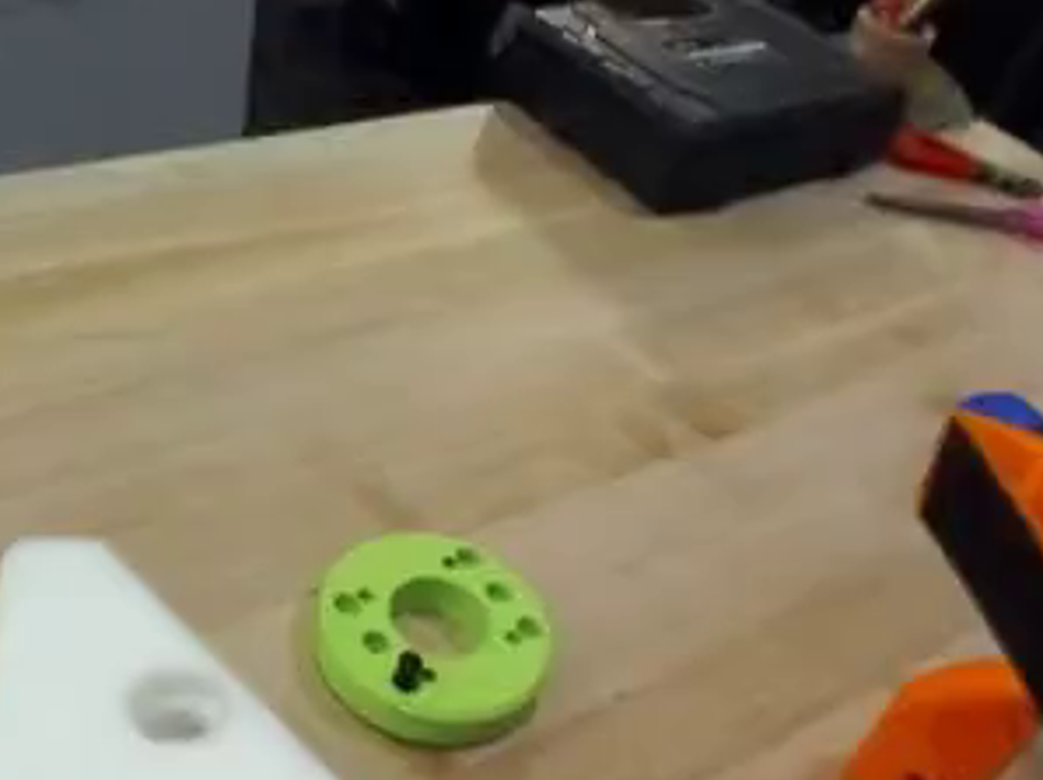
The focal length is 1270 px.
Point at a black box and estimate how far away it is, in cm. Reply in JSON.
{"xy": [715, 103], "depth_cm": 76.6}
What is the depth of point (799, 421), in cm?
63.7
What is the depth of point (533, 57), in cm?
82.2
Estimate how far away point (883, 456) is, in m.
0.629
